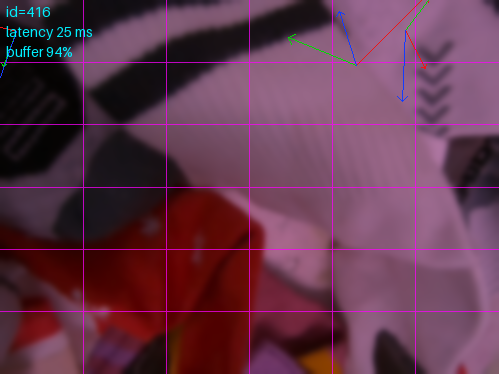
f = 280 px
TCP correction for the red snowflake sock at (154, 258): 0.052 metres left; 0.007 metres up
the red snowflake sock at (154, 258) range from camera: 0.124 metres
